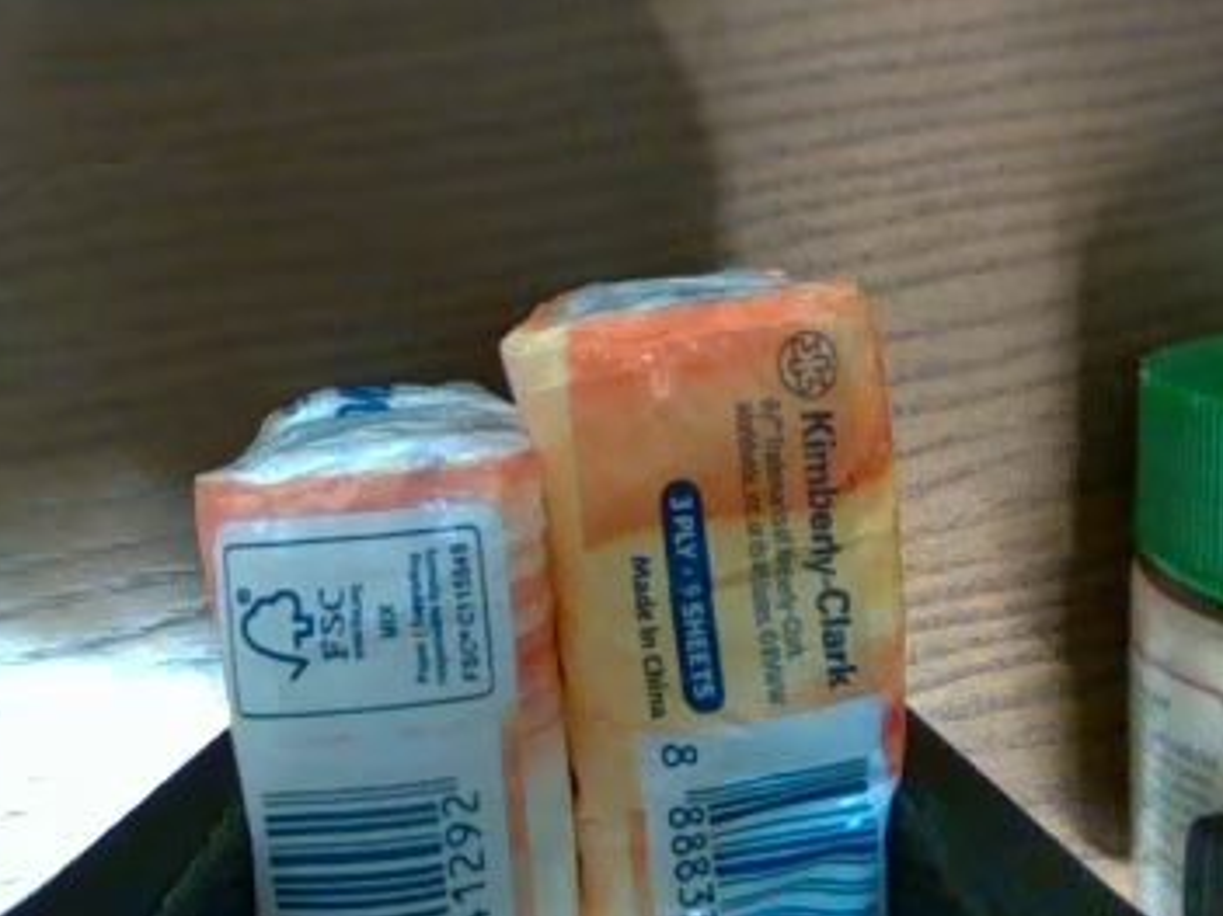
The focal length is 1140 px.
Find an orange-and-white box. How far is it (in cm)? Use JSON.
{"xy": [367, 520], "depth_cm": 7.0}
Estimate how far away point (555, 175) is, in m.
0.130
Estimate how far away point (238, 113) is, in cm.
11.9
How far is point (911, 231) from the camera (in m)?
0.144
